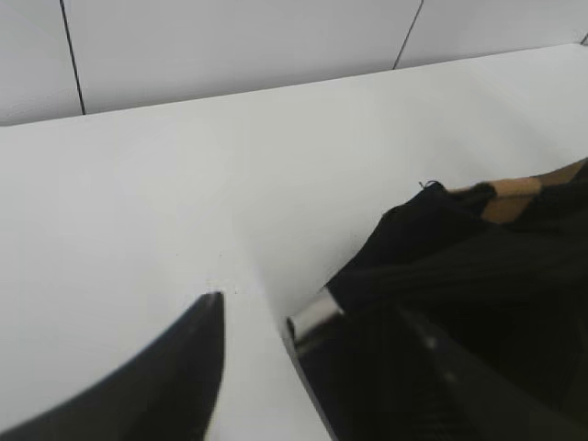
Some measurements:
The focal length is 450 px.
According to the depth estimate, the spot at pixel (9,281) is 0.31 metres from the camera.
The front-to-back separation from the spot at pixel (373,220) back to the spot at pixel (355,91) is 0.10 metres.
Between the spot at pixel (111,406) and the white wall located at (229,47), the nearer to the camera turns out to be the spot at pixel (111,406).
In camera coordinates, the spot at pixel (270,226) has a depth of 0.39 metres.
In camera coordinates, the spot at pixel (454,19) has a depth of 0.55 metres.
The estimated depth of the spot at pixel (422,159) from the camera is 0.48 metres.
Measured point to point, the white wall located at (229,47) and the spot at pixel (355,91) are 0.15 metres apart.
